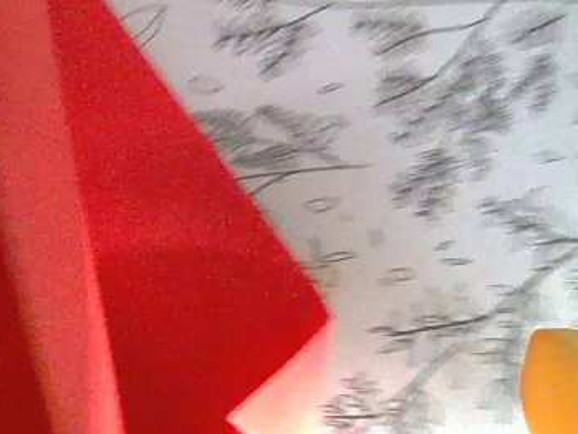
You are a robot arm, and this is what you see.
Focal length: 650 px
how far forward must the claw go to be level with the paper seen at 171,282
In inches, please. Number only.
1.4

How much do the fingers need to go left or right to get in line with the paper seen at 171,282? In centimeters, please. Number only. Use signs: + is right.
-1.3

